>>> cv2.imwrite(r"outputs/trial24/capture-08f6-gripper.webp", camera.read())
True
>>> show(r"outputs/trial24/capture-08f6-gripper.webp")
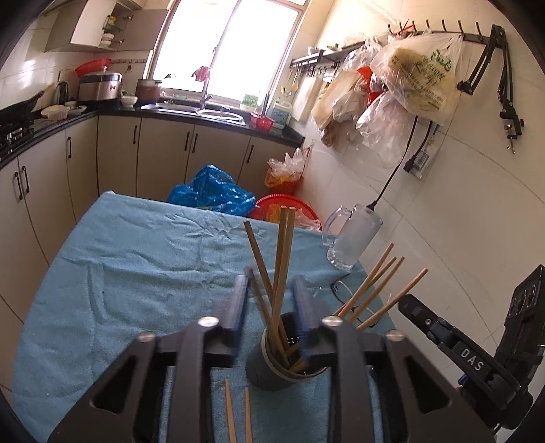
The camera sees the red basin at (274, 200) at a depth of 939 millimeters.
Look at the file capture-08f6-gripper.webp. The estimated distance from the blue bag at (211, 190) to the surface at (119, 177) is 936 millimeters.
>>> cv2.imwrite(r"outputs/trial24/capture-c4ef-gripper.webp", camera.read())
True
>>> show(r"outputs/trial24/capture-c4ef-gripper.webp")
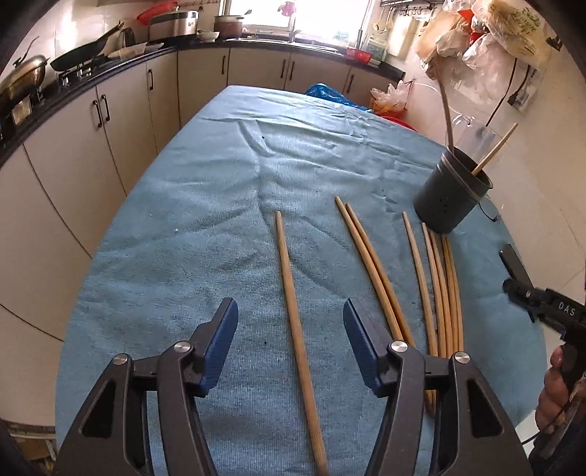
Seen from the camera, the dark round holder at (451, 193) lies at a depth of 218 millimeters.
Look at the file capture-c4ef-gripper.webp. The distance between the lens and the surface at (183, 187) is 216 millimeters.
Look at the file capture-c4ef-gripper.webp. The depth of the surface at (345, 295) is 183 millimeters.
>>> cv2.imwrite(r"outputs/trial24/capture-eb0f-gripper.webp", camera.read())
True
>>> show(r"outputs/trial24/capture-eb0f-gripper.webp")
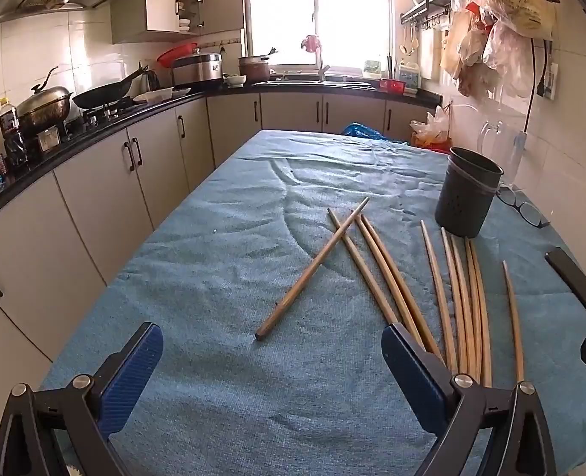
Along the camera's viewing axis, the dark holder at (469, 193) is 267 millimeters out.
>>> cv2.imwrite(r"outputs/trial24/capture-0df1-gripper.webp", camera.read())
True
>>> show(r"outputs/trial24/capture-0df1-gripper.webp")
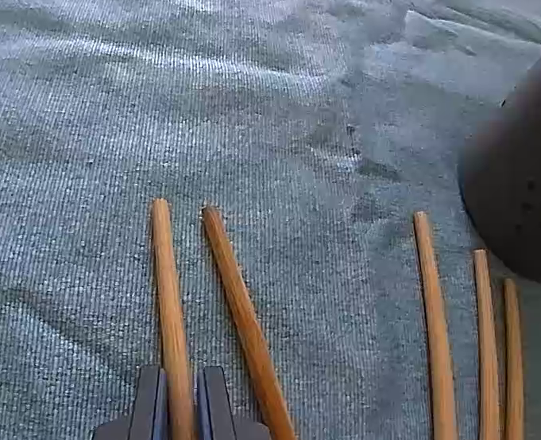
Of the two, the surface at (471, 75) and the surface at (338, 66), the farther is the surface at (471, 75).
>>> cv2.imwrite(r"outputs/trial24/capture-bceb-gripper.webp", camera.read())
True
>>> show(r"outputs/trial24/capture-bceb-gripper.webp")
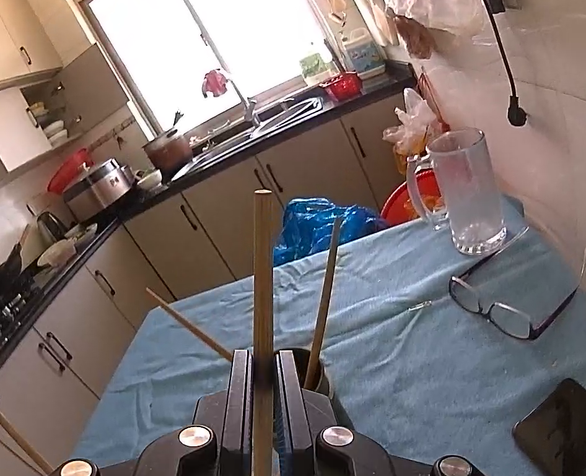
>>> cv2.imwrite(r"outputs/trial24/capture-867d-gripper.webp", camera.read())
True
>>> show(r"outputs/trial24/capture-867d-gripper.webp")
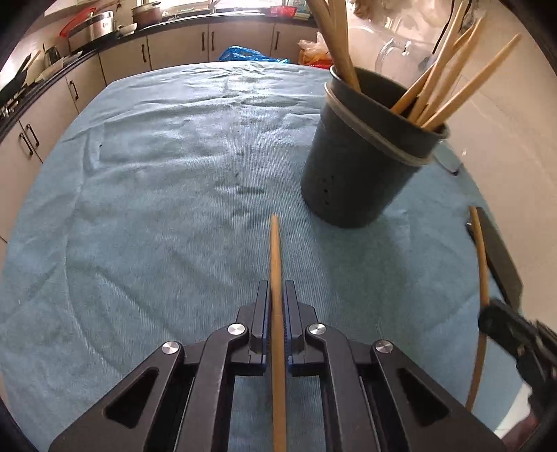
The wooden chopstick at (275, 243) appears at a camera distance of 141 millimeters.
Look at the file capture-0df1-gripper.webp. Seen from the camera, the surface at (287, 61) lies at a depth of 201 millimeters.
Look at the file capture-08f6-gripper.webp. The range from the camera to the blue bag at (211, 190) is 808 millimeters.
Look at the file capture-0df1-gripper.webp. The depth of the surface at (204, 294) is 139 millimeters.
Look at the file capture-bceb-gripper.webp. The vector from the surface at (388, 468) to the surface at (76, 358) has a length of 1378 millimeters.
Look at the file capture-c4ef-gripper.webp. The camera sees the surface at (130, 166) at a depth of 888 millimeters.
